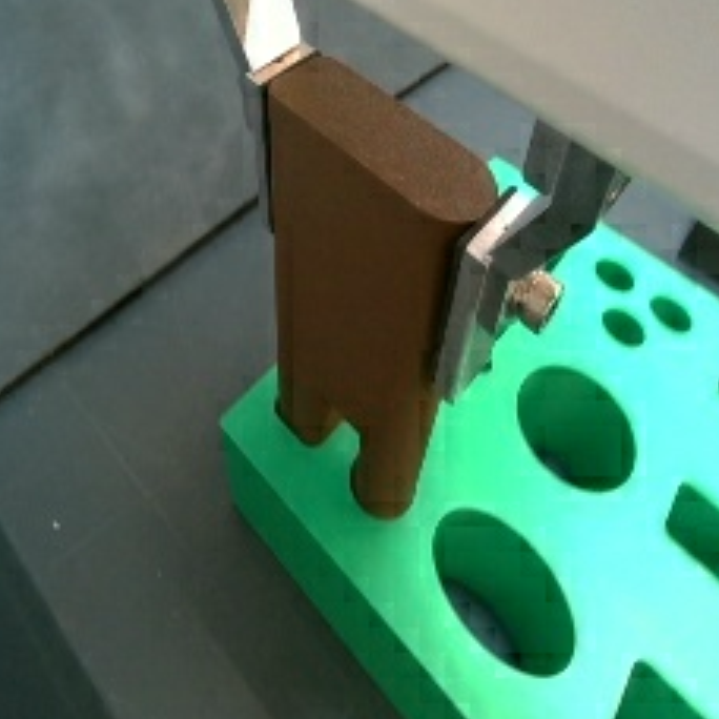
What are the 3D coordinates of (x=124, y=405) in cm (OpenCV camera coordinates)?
(-12.9, 1.9, 26.3)

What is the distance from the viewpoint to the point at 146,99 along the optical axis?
30.8 cm

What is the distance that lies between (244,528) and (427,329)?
0.15 meters

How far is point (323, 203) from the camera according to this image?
0.13m

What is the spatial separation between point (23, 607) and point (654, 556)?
0.856 feet

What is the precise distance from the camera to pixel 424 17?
7.4cm

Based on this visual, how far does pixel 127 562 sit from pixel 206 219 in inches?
7.25

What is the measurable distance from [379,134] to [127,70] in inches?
9.93

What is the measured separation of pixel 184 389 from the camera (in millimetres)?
273

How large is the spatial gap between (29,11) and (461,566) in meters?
0.32

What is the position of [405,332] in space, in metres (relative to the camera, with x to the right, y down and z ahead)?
(0.011, -0.005, 0.125)

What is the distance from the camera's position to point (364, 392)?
149mm

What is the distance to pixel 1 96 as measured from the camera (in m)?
0.26

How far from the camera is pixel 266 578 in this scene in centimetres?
22.2

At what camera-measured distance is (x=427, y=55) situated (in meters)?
0.49

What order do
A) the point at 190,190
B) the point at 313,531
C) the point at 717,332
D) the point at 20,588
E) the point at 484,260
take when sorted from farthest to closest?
the point at 190,190
the point at 717,332
the point at 20,588
the point at 313,531
the point at 484,260

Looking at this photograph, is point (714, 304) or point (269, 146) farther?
point (714, 304)

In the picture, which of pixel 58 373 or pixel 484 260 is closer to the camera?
pixel 484 260

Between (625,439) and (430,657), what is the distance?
123 millimetres

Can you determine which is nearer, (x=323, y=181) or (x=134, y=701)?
(x=323, y=181)

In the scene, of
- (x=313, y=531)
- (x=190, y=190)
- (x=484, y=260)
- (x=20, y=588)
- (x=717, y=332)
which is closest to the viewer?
(x=484, y=260)

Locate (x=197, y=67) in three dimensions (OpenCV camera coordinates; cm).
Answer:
(-10.9, -14.8, 33.0)

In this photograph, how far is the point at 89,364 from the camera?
276 millimetres
